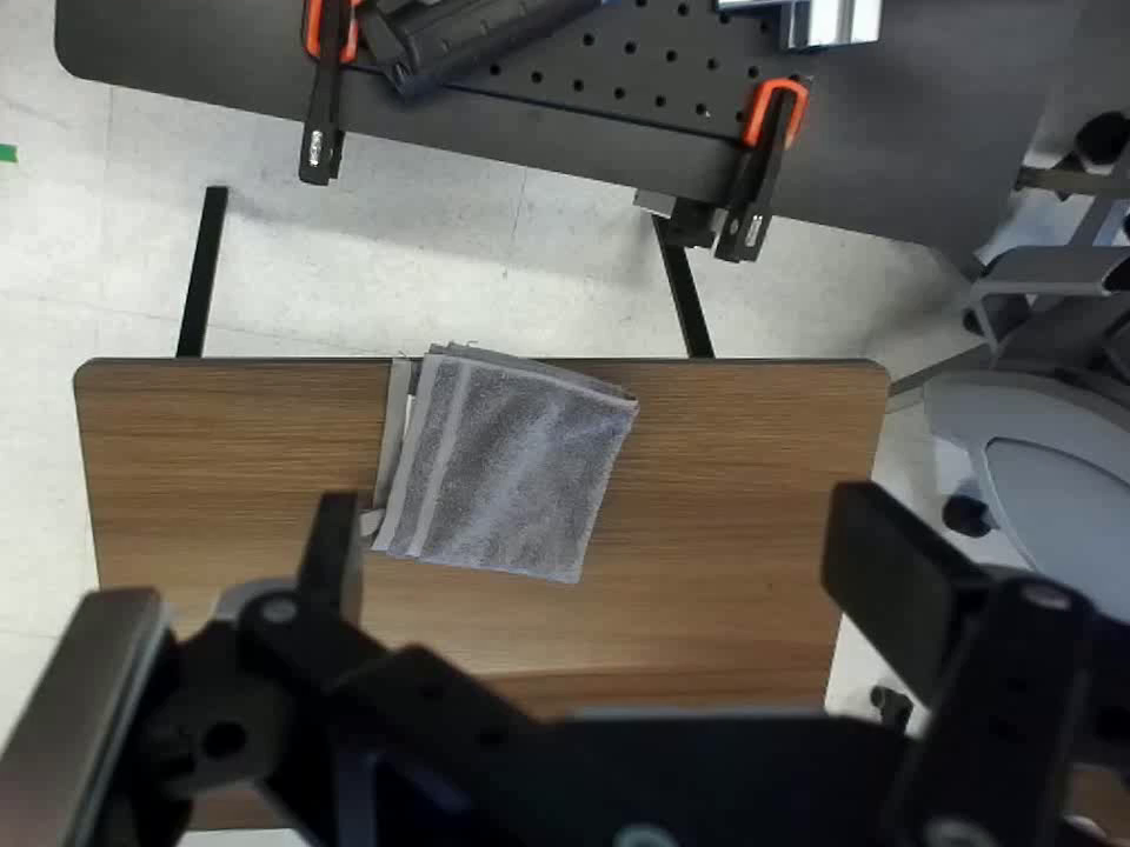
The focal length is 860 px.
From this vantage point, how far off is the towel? Approx. 25.9 inches.
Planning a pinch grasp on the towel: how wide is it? Approx. 6.9 inches.
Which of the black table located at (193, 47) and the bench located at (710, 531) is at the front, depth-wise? The black table.
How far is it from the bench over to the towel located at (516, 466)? Approx. 6.8 inches.
